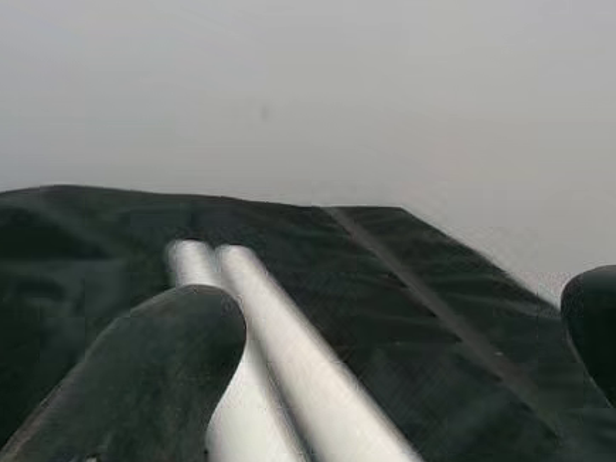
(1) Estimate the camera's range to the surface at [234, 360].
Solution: 95 millimetres, roughly.
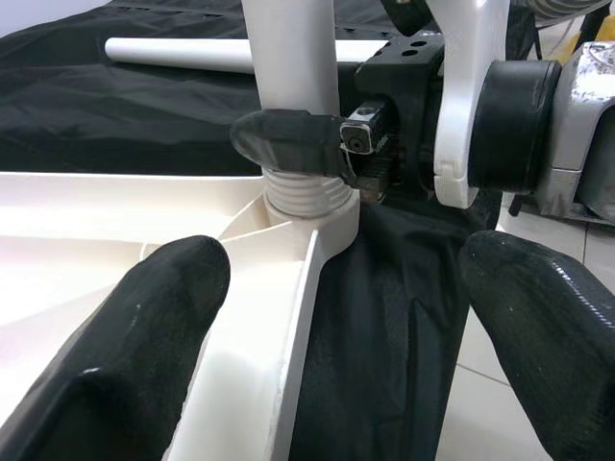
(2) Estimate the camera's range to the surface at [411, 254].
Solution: 223 millimetres, roughly.
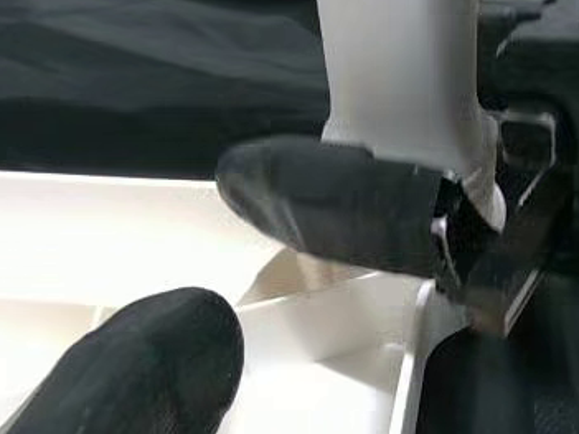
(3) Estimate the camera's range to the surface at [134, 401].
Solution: 70 millimetres, roughly.
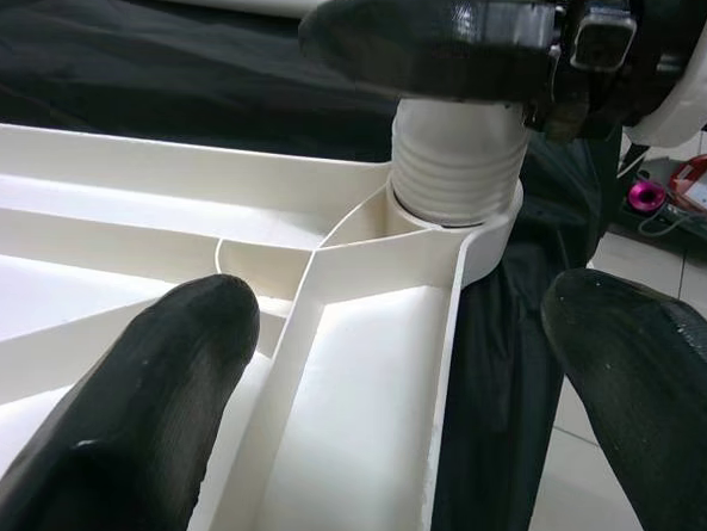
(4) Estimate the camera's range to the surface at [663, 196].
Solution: 1000 millimetres, roughly.
